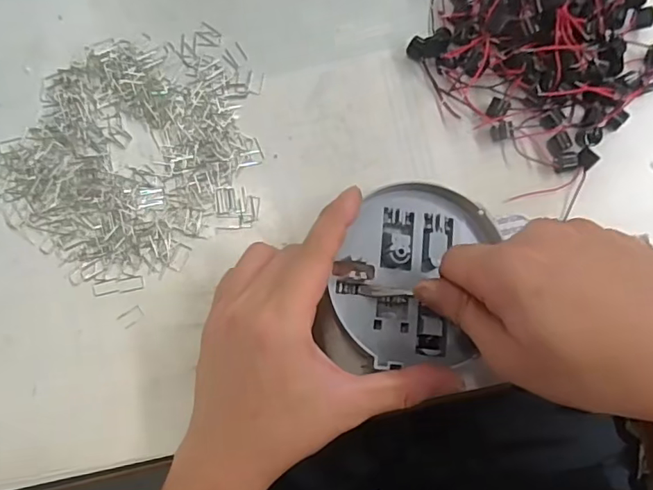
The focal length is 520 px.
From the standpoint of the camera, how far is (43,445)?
288 millimetres

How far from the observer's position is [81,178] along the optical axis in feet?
1.067

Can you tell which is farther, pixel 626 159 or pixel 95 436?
pixel 626 159

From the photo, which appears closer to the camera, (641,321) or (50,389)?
(641,321)

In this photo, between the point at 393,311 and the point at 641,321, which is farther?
the point at 393,311

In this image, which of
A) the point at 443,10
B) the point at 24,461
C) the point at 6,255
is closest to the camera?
the point at 24,461

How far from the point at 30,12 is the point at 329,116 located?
0.209m

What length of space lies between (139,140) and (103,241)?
0.224 ft

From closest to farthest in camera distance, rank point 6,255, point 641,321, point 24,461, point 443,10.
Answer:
point 641,321 < point 24,461 < point 6,255 < point 443,10

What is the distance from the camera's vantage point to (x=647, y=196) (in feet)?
1.074

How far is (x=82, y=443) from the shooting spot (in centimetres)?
28.9

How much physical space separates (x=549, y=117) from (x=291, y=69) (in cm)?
16.1

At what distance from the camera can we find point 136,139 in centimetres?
33.3

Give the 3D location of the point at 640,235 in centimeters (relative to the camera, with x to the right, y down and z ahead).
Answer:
(18.4, -0.3, 32.1)

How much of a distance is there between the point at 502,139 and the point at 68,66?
0.280 metres

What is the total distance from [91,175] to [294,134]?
130 millimetres

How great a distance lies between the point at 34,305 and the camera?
12.11 inches

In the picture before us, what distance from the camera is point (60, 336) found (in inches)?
12.01

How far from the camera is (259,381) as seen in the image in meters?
0.237

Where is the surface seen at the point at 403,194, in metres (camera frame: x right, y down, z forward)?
(0.043, -0.027, 0.307)

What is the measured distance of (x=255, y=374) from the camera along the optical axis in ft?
0.772

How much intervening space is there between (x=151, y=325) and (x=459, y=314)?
18.2 centimetres

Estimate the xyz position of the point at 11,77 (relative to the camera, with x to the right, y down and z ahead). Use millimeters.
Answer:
(-205, -107, 340)
